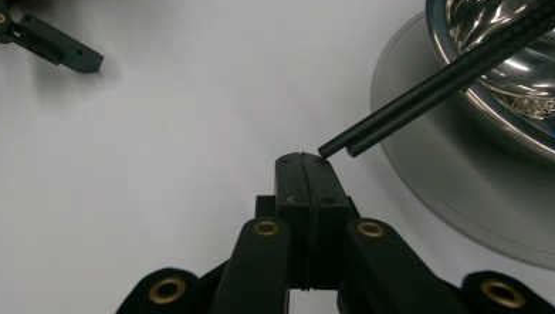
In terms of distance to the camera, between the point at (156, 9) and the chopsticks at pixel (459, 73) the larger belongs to the point at (156, 9).
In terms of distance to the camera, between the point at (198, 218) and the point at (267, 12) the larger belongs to the point at (267, 12).
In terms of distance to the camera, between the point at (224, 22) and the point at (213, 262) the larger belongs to the point at (224, 22).
